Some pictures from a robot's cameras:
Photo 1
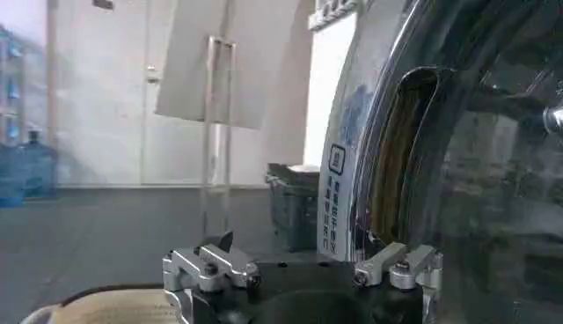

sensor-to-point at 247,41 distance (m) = 1.26
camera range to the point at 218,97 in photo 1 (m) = 1.28
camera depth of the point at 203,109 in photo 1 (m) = 1.27
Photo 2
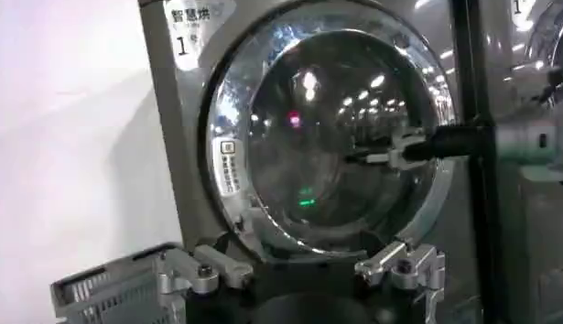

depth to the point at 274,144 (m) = 0.63
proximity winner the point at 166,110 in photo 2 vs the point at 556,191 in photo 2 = point at 166,110 in photo 2
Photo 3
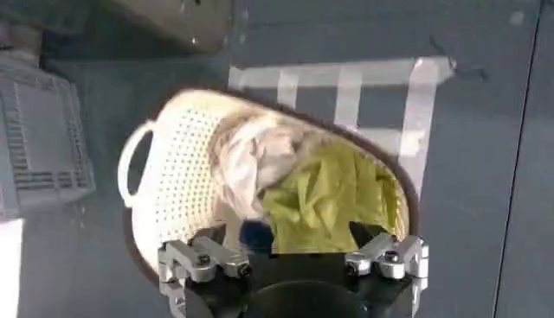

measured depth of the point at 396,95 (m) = 0.53
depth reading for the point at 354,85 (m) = 0.57
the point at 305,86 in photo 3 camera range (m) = 0.62
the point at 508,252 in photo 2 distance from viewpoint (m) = 0.81
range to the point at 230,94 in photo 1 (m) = 1.29
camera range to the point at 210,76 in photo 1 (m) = 1.21
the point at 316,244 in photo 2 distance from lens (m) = 0.61
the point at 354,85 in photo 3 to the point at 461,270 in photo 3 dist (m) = 0.38
